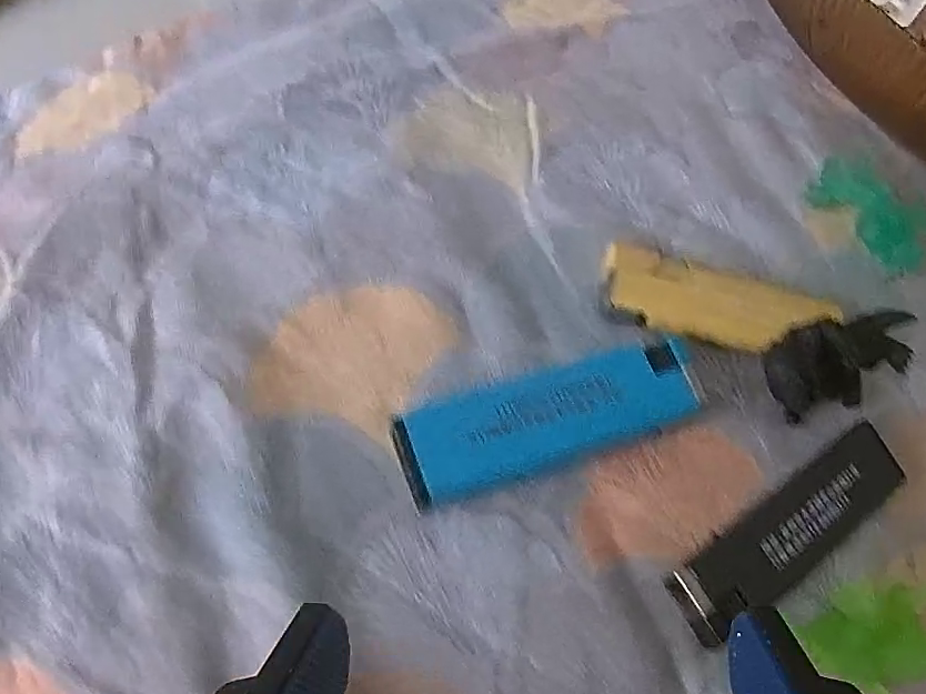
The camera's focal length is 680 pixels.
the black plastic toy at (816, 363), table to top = 30 millimetres
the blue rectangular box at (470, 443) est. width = 24 millimetres
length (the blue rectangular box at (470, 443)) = 78 millimetres
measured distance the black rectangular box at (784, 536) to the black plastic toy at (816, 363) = 47 millimetres
